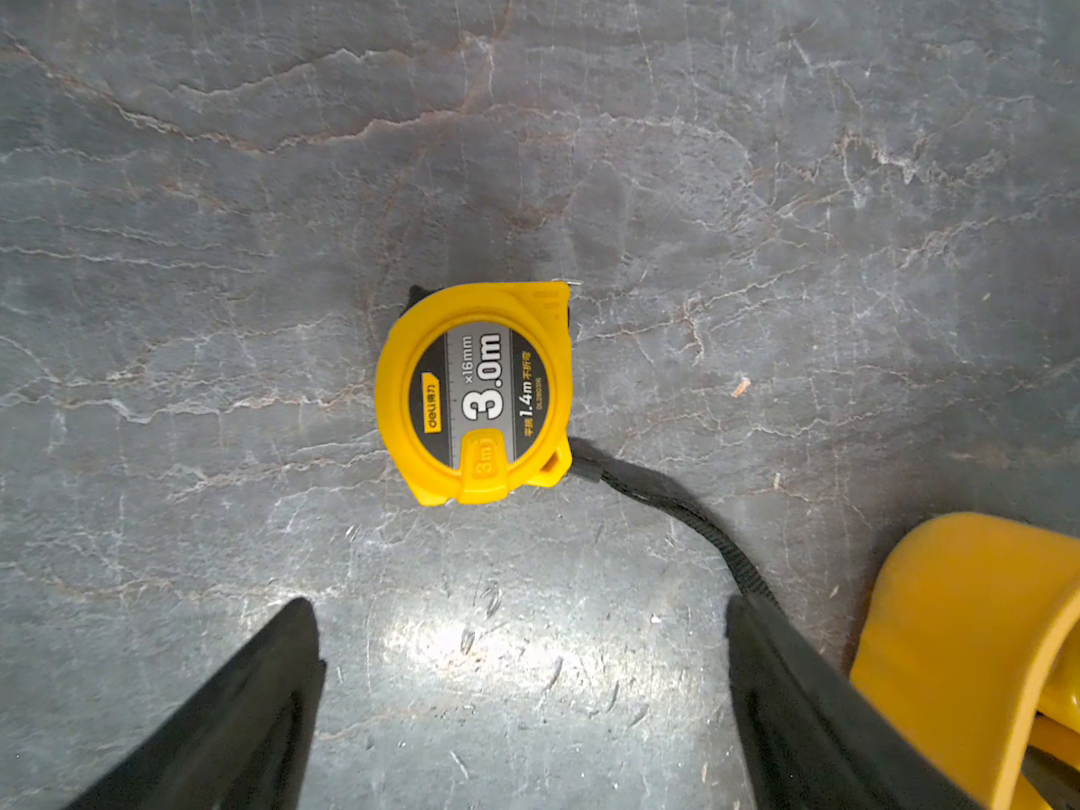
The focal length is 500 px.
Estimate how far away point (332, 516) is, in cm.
16.6
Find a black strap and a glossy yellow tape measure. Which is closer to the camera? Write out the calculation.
Black strap: pixel (648, 486), depth ≈ 18.7 cm
Glossy yellow tape measure: pixel (473, 373), depth ≈ 14.0 cm
Depths: 14.0 < 18.7
Closer: glossy yellow tape measure
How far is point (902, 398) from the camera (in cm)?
20.7
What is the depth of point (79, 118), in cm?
14.6
